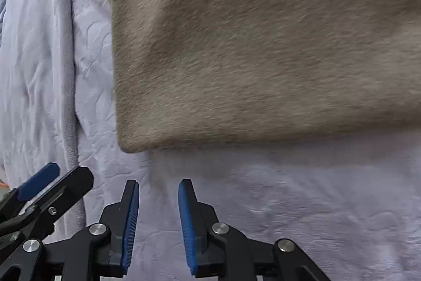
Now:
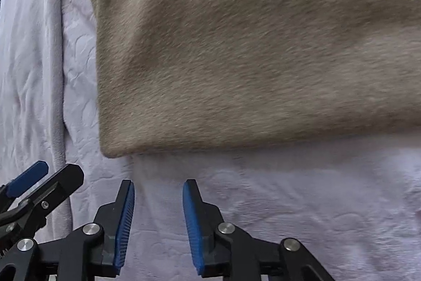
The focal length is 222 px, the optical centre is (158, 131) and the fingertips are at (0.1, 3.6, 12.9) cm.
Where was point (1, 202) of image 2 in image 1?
[11, 206]
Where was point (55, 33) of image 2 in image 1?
[65, 21]
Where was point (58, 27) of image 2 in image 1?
[68, 15]
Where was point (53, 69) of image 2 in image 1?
[64, 59]
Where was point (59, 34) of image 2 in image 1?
[69, 22]
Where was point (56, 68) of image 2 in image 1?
[67, 58]
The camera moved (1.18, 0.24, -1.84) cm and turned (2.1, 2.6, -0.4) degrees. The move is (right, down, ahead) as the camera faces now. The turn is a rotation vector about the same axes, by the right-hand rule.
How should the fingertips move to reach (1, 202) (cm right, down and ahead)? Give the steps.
In image 1: (11, 206)
Lens distortion: too large to triangulate
Depth ≈ 22.7 cm
Right of the camera ≈ -20.8 cm
Down from the camera ≈ 9.3 cm
From the fingertips = (right, down, depth) - fingertips = (-20.8, 9.3, 22.7) - (0.1, 3.6, 12.9) = (-20.9, 5.7, 9.8) cm
Is that point where the fingertips would close? no
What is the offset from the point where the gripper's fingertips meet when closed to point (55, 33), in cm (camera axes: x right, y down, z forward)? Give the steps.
In image 1: (65, 21)
Lens distortion: too large to triangulate
Depth ≈ 26.6 cm
Right of the camera ≈ -14.5 cm
Down from the camera ≈ -13.8 cm
From the fingertips = (right, down, depth) - fingertips = (-14.5, -13.8, 26.6) - (0.1, 3.6, 12.9) = (-14.6, -17.4, 13.7) cm
Is that point where the fingertips would close? no
